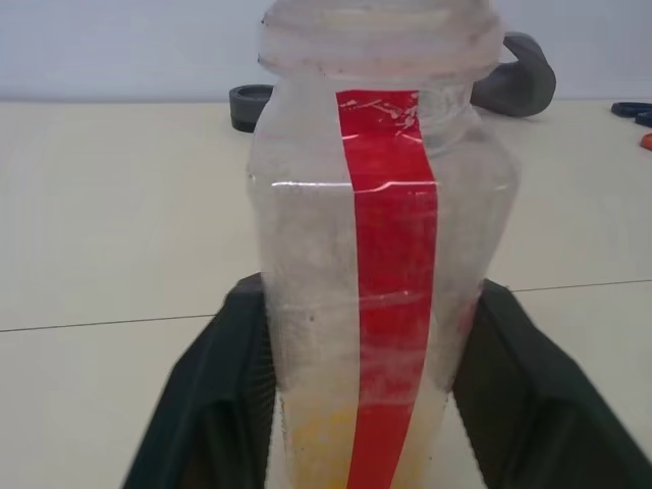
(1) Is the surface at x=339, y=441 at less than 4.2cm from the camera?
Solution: nope
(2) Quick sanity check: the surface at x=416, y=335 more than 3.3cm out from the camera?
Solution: yep
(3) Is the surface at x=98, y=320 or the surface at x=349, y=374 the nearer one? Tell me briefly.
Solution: Pretty sure it's the surface at x=349, y=374.
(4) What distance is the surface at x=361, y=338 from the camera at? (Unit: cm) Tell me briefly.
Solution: Looks like 6.8cm.
